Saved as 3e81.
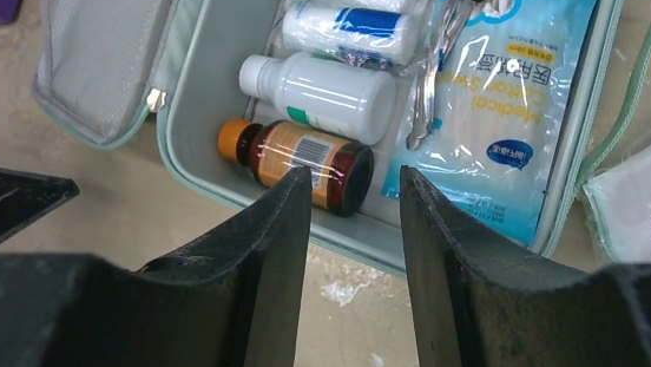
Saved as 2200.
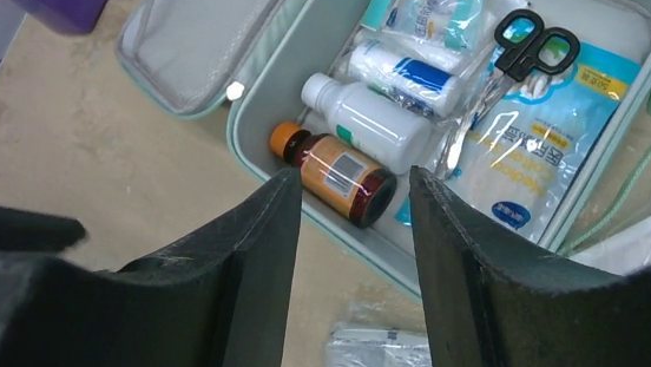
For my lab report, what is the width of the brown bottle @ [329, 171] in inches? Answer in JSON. {"answer_in": 1.7}
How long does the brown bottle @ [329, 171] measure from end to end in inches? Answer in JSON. {"answer_in": 4.1}
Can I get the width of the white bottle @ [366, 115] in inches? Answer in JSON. {"answer_in": 1.6}
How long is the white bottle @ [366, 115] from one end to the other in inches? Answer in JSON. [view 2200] {"answer_in": 4.2}
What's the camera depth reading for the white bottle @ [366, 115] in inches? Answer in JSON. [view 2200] {"answer_in": 13.0}
